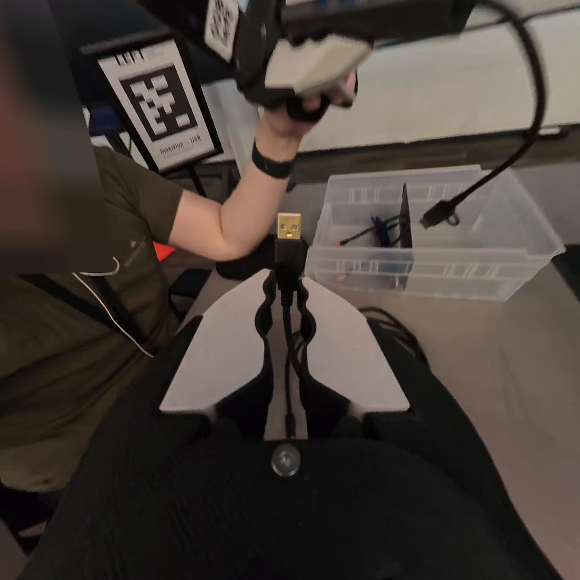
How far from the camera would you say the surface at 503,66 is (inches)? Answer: 75.3 inches.
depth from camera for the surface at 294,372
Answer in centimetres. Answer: 33.0 centimetres.
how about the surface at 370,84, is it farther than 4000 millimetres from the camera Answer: No.
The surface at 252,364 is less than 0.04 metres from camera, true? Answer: No.
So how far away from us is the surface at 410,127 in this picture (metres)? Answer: 2.316 metres.
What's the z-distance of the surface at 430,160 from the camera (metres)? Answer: 2.177 metres.
